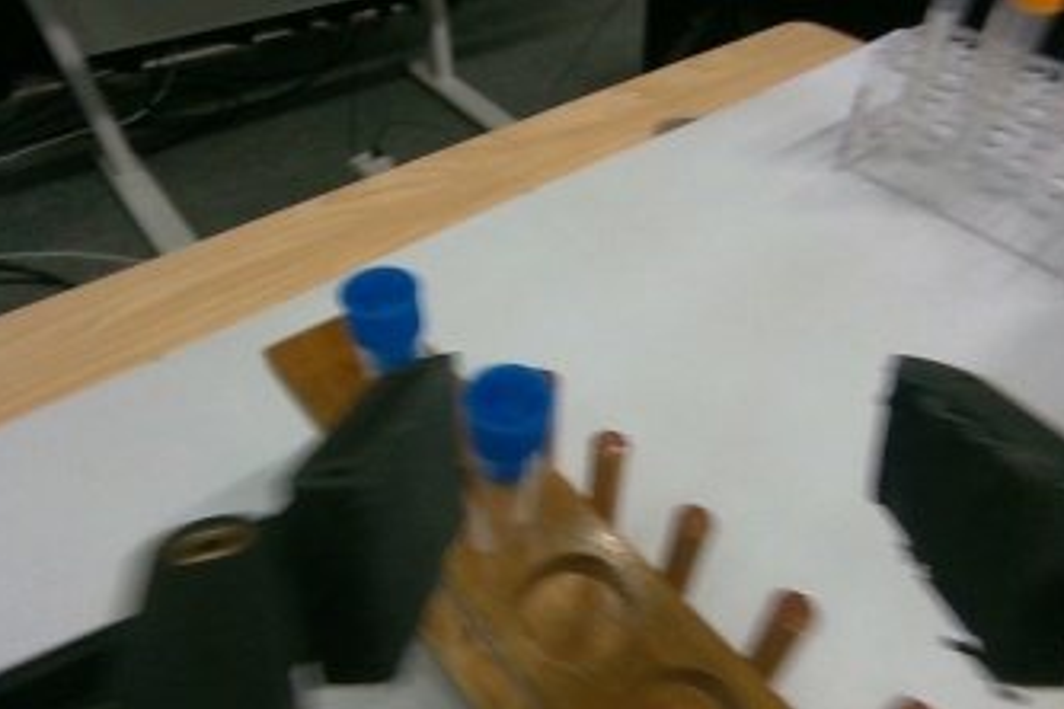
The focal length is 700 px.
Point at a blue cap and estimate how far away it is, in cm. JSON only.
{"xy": [378, 295], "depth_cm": 14.1}
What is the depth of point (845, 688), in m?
0.212
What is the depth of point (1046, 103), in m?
0.346
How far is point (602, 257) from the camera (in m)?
0.350
